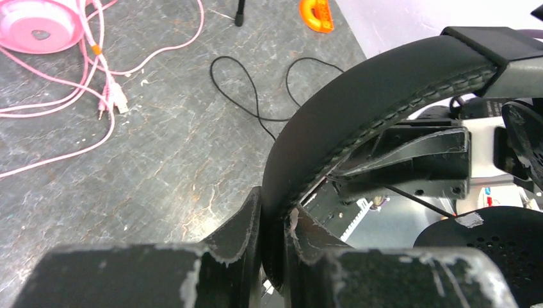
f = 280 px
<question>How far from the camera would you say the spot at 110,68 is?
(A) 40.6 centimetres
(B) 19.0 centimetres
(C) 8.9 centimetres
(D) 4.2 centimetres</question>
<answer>A</answer>
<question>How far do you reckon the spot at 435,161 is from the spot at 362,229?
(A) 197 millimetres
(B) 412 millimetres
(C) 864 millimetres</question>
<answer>B</answer>
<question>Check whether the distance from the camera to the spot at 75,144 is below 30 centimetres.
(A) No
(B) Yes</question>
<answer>A</answer>
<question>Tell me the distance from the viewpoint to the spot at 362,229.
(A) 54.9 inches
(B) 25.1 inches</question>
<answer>B</answer>
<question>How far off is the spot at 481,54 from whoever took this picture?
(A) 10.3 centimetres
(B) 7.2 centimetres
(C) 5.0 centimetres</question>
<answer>B</answer>
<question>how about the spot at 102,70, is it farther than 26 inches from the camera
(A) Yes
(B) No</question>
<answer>B</answer>
